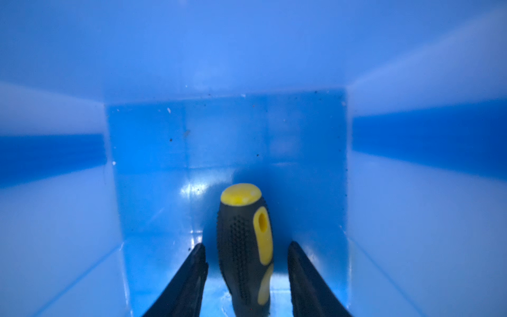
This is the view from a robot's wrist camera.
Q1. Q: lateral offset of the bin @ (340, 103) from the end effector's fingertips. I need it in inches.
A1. right 1.9

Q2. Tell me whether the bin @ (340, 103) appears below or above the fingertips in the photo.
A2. Above.

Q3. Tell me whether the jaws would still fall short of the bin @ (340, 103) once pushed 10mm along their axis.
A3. Yes.

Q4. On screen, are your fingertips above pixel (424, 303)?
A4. Yes.

